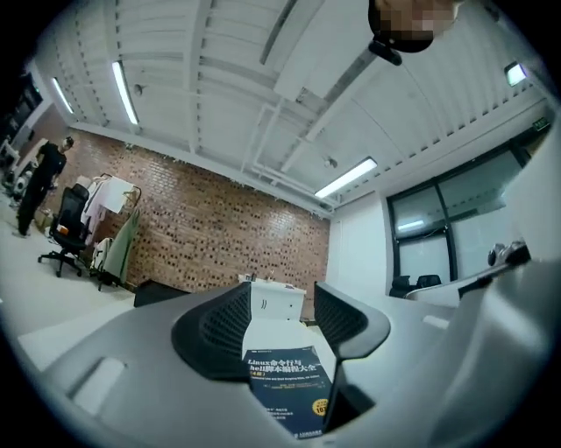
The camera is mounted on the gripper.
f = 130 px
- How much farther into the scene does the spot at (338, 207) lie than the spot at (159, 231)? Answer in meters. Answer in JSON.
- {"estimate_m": 1.39}
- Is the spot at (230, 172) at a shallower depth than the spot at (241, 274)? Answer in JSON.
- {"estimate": false}
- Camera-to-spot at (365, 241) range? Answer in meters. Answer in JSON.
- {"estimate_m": 2.10}
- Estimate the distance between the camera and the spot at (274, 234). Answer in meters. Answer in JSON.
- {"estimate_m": 2.43}
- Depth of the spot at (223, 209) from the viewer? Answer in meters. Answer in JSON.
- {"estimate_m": 2.15}
